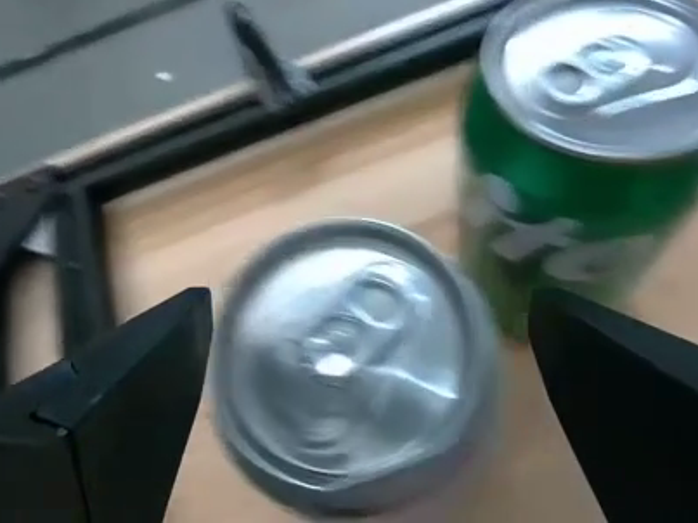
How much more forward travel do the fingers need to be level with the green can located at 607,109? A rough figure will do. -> About 2 centimeters.
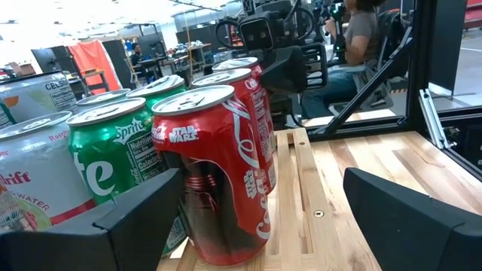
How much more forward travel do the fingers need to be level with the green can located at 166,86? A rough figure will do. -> About 12 centimeters.
